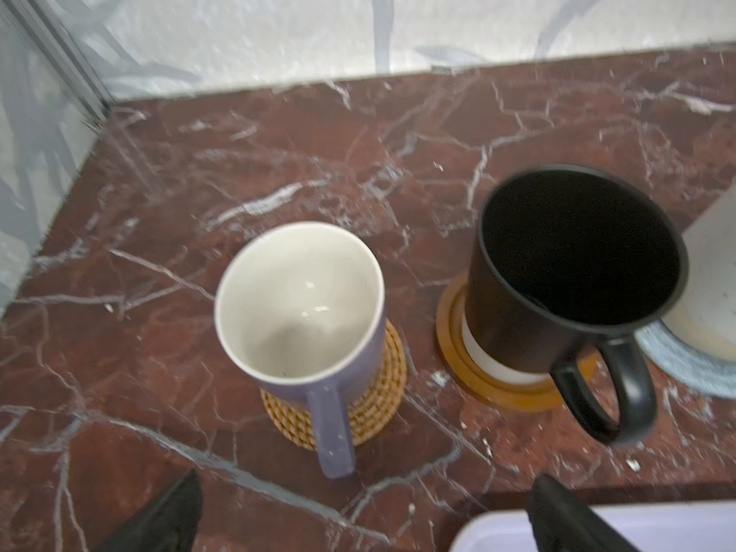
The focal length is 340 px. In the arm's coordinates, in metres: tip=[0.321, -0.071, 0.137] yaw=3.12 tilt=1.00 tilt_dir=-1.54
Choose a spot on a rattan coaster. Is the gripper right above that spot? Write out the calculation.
Rattan coaster: pixel (380, 399)
Going straight down, the gripper lands at: (377, 507)
Error right in the image ≈ 0.004 m
Error up in the image ≈ 0.060 m
Image right, in the arm's axes = (cos(yaw), sin(yaw)) = (cos(3.12), sin(3.12)) = (-1.000, 0.022)
Image up, in the arm's axes = (-sin(yaw), cos(yaw)) = (-0.022, -1.000)
Move = error right × image right + error up × image up = 0.004 × (-1.000, 0.022) + 0.060 × (-0.022, -1.000) = (-0.005, -0.060) m
Goal = tip + move = (0.321, -0.071) + (-0.005, -0.060) = (0.316, -0.131) m
Length of the move = √((-0.005)² + (-0.060)²) = 0.060 m
Lined up (within 0.02 m)? 0.060 ≥ 0.02, so no
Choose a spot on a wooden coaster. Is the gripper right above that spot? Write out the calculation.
Wooden coaster: pixel (510, 390)
Going straight down, the gripper lands at: (377, 507)
Error right in the image ≈ 0.090 m
Error up in the image ≈ 0.062 m
Image right, in the arm's axes = (cos(yaw), sin(yaw)) = (cos(3.12), sin(3.12)) = (-1.000, 0.022)
Image up, in the arm's axes = (-sin(yaw), cos(yaw)) = (-0.022, -1.000)
Move = error right × image right + error up × image up = 0.090 × (-1.000, 0.022) + 0.062 × (-0.022, -1.000) = (-0.091, -0.060) m
Goal = tip + move = (0.321, -0.071) + (-0.091, -0.060) = (0.230, -0.131) m
Length of the move = √((-0.091)² + (-0.060)²) = 0.109 m
Lined up (within 0.02 m)? 0.109 ≥ 0.02, so no
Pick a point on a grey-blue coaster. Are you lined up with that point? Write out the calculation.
Grey-blue coaster: pixel (720, 367)
Going straight down, the gripper lands at: (377, 507)
Error right in the image ≈ 0.231 m
Error up in the image ≈ 0.073 m
Image right, in the arm's axes = (cos(yaw), sin(yaw)) = (cos(3.12), sin(3.12)) = (-1.000, 0.022)
Image up, in the arm's axes = (-sin(yaw), cos(yaw)) = (-0.022, -1.000)
Move = error right × image right + error up × image up = 0.231 × (-1.000, 0.022) + 0.073 × (-0.022, -1.000) = (-0.233, -0.068) m
Goal = tip + move = (0.321, -0.071) + (-0.233, -0.068) = (0.088, -0.139) m
Length of the move = √((-0.233)² + (-0.068)²) = 0.243 m
Lined up (within 0.02 m)? 0.243 ≥ 0.02, so no
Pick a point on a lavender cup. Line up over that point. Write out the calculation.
Lavender cup: pixel (300, 304)
Going straight down, the gripper lands at: (377, 507)
Error right in the image ≈ -0.050 m
Error up in the image ≈ 0.116 m
Image right, in the arm's axes = (cos(yaw), sin(yaw)) = (cos(3.12), sin(3.12)) = (-1.000, 0.022)
Image up, in the arm's axes = (-sin(yaw), cos(yaw)) = (-0.022, -1.000)
Move = error right × image right + error up × image up = -0.050 × (-1.000, 0.022) + 0.116 × (-0.022, -1.000) = (0.047, -0.117) m
Goal = tip + move = (0.321, -0.071) + (0.047, -0.117) = (0.368, -0.188) m
Length of the move = √(0.047² + (-0.117)²) = 0.126 m
Lined up before the move (within 0.02 m)? 0.126 ≥ 0.02, so no
